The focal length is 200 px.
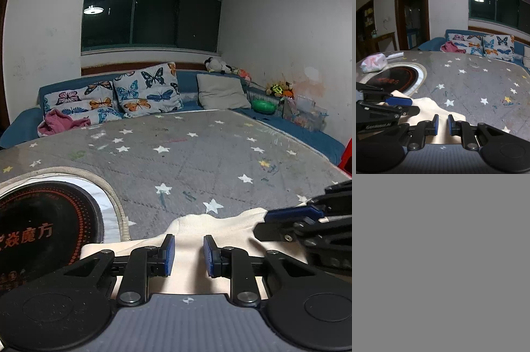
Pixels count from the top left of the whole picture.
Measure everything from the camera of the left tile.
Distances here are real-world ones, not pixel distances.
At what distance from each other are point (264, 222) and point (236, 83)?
7.721 ft

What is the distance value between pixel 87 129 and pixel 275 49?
2480 mm

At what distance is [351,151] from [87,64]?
272.6 centimetres

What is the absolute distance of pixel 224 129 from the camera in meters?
0.479

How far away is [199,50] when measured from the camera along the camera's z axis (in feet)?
8.627

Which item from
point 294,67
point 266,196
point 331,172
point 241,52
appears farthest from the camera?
point 241,52

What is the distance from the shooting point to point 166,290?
0.132m

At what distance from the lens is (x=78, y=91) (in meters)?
1.441

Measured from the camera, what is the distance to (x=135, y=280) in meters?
0.069

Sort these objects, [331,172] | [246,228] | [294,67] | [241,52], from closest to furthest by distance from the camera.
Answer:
[246,228], [331,172], [294,67], [241,52]

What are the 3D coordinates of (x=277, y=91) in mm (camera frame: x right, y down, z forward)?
(1140, -997, 1956)

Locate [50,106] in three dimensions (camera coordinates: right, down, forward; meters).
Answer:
(-1.035, -0.584, 1.347)

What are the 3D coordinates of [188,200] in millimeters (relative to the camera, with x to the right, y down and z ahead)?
(16, 30, 247)

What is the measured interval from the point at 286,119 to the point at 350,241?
211.2 cm

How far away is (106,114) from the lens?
57.52 inches

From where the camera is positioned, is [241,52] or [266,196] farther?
[241,52]

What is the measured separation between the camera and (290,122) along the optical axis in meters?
1.738

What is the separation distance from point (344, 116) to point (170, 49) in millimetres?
2193

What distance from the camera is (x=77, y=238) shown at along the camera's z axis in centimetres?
19.3

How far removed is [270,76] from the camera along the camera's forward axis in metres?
2.091

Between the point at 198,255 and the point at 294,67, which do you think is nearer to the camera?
the point at 198,255

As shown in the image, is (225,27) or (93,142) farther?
(225,27)

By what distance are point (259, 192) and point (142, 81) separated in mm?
1699
